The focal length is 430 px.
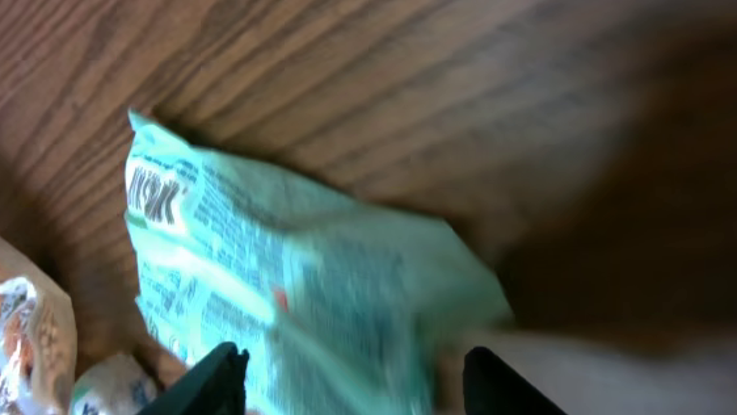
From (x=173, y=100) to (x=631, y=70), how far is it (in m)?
0.12

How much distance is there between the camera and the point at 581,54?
78 mm

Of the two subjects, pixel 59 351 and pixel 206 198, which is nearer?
pixel 206 198

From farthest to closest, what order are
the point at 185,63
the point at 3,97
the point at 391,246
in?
the point at 3,97, the point at 185,63, the point at 391,246

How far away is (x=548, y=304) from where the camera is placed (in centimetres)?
9.5

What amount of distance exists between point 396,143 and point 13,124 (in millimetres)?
189

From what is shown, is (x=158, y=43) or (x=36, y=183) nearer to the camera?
(x=158, y=43)

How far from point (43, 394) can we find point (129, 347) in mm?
41

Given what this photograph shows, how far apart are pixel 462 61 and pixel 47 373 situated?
0.18 metres

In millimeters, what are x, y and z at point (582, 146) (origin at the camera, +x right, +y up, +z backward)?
(42, 12, -83)

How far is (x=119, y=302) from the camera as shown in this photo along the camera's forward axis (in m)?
0.19

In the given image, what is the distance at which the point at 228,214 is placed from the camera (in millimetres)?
122

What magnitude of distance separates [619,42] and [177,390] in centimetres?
9.7

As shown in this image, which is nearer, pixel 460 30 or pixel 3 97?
pixel 460 30

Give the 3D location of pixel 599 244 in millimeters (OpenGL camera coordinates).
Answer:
(47, -8, -87)

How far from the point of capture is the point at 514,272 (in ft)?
0.32

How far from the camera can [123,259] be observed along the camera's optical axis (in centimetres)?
17.8

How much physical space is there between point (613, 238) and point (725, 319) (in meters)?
0.02

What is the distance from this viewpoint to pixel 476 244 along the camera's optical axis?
0.10 metres

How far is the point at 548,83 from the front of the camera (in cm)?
8.2

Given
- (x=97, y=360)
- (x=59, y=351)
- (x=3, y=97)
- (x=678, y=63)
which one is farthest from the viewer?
(x=97, y=360)

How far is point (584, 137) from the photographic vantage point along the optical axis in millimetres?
82

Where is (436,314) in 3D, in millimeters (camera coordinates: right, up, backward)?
(17, -26, -104)
